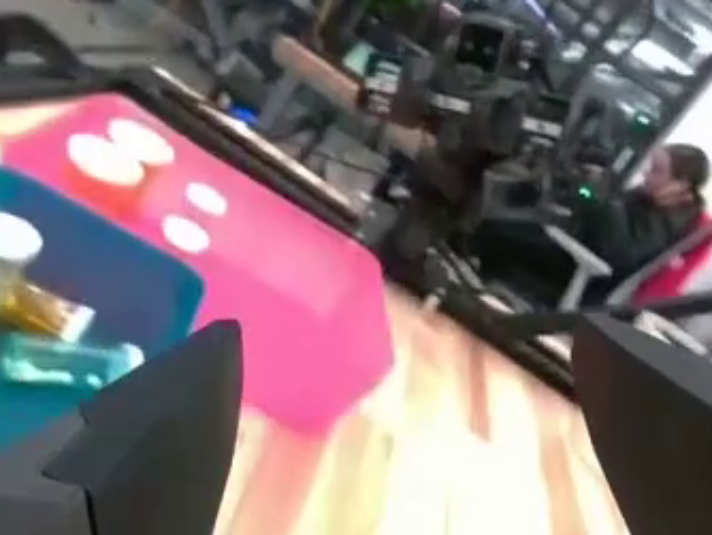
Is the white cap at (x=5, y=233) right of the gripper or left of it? Left
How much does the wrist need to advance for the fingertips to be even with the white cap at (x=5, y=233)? 18.5cm
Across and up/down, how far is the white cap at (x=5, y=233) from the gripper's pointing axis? 15.8cm left, then 5.0cm down
